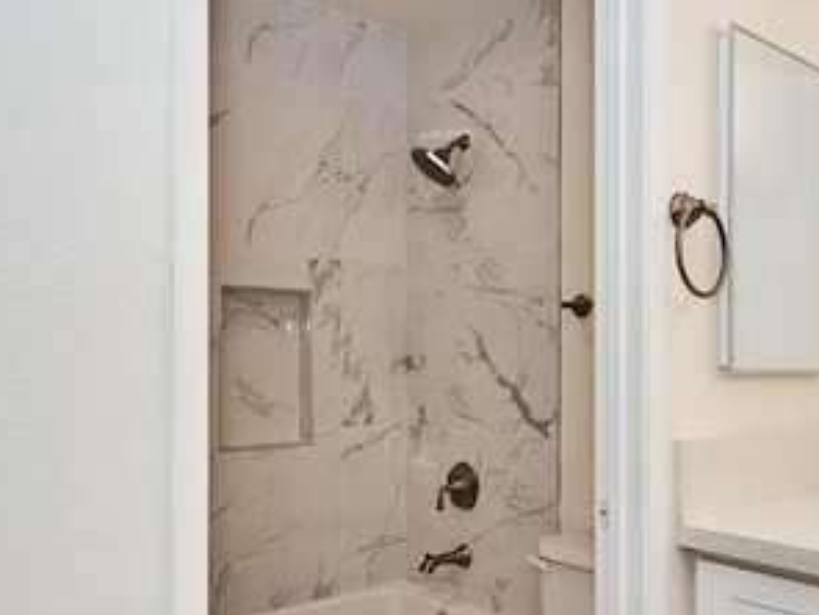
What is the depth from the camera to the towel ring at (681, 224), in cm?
154.1
